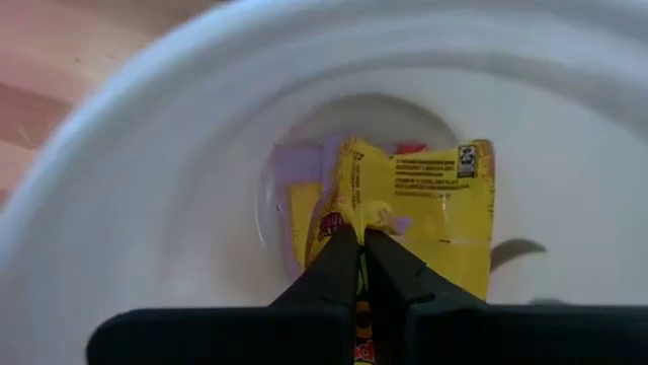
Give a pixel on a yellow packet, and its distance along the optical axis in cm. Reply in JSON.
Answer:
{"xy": [426, 214], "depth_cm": 11.3}

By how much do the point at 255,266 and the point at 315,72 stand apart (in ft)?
0.330

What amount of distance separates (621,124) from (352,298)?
0.525 feet

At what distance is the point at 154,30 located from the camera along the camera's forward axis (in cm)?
14.5

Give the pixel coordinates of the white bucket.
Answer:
(122,151)

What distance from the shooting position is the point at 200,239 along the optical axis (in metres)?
0.170

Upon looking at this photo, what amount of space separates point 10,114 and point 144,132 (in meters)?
0.066

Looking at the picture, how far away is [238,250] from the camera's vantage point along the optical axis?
169mm

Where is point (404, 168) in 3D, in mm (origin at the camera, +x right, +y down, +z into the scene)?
(26, -5, 116)

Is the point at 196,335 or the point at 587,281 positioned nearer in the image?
the point at 196,335

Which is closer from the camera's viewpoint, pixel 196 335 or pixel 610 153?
pixel 196 335

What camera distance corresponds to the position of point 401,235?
11.3 cm

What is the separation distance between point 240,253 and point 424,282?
12.3 centimetres

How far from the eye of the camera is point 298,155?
0.155 metres

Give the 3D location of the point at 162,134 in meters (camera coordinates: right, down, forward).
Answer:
(-0.081, -0.023, 0.157)

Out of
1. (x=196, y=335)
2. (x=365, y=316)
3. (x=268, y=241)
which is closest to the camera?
(x=196, y=335)

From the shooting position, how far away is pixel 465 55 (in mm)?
139

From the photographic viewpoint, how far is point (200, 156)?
0.160 metres

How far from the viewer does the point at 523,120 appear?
15.0 cm
